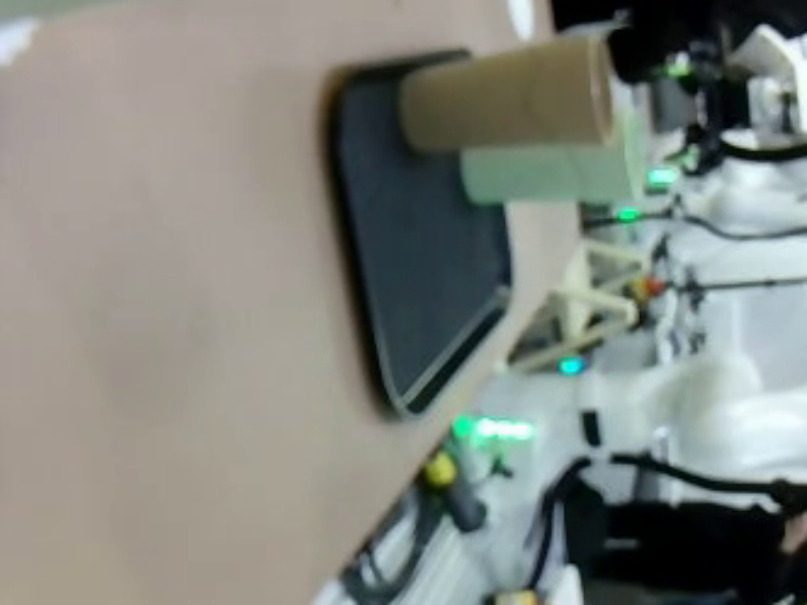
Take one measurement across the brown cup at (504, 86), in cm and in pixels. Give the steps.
Actual size ≈ 6.1 cm
Edge pixels: (503, 54), (508, 144)
Size in the image = √((508 - 503)² + (144 - 54)²) = 90 px
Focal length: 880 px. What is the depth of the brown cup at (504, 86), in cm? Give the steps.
Distance from the camera = focal length · actual size / size in the image = 880 · 6.1 / 90 = 59.6 cm
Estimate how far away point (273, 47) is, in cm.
52.1
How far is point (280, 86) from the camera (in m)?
0.527
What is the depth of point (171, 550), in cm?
41.6
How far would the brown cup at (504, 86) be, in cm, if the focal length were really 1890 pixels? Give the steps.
Distance from the camera = focal length · actual size / size in the image = 1890 · 6.1 / 90 = 128.1 cm
